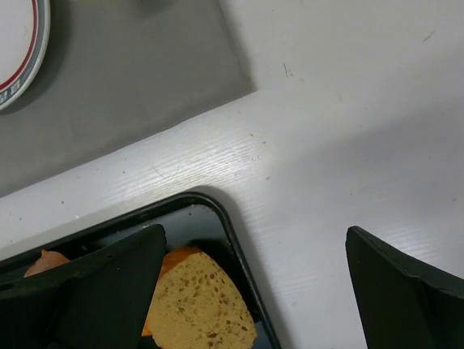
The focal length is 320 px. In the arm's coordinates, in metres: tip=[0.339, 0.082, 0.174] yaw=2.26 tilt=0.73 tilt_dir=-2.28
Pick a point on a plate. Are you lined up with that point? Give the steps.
Plate: pixel (24, 18)
Going straight down, the gripper lands at: (287, 188)
Offset right in the picture ≈ -0.243 m
Offset up in the picture ≈ 0.158 m
Picture right, in the arm's axes = (cos(yaw), sin(yaw)) = (cos(2.26), sin(2.26)) = (-0.636, 0.772)
Picture up, in the arm's axes = (-sin(yaw), cos(yaw)) = (-0.772, -0.636)
Move = offset right × picture right + offset up × picture up = -0.243 × (-0.636, 0.772) + 0.158 × (-0.772, -0.636) = (0.033, -0.288) m
Goal = tip + move = (0.339, 0.082) + (0.033, -0.288) = (0.372, -0.206) m
Distance to move = √(0.033² + (-0.288)²) = 0.290 m
Lined up (within 0.02 m)? 0.290 ≥ 0.02, so no
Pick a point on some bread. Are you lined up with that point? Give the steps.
Bread: pixel (200, 320)
Going straight down, the gripper lands at: (287, 188)
Offset right in the picture ≈ -0.075 m
Offset up in the picture ≈ -0.119 m
Picture right, in the arm's axes = (cos(yaw), sin(yaw)) = (cos(2.26), sin(2.26)) = (-0.636, 0.772)
Picture up, in the arm's axes = (-sin(yaw), cos(yaw)) = (-0.772, -0.636)
Move = offset right × picture right + offset up × picture up = -0.075 × (-0.636, 0.772) + (-0.119) × (-0.772, -0.636) = (0.140, 0.018) m
Goal = tip + move = (0.339, 0.082) + (0.140, 0.018) = (0.479, 0.100) m
Distance to move = √(0.140² + 0.018²) = 0.141 m
Lined up (within 0.02 m)? 0.141 ≥ 0.02, so no
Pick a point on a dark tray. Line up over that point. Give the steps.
Dark tray: pixel (193, 219)
Going straight down, the gripper lands at: (287, 188)
Offset right in the picture ≈ -0.094 m
Offset up in the picture ≈ -0.034 m
Picture right, in the arm's axes = (cos(yaw), sin(yaw)) = (cos(2.26), sin(2.26)) = (-0.636, 0.772)
Picture up, in the arm's axes = (-sin(yaw), cos(yaw)) = (-0.772, -0.636)
Move = offset right × picture right + offset up × picture up = -0.094 × (-0.636, 0.772) + (-0.034) × (-0.772, -0.636) = (0.086, -0.051) m
Goal = tip + move = (0.339, 0.082) + (0.086, -0.051) = (0.425, 0.031) m
Distance to move = √(0.086² + (-0.051)²) = 0.100 m
Already lined up (within 0.02 m)? 0.100 ≥ 0.02, so no
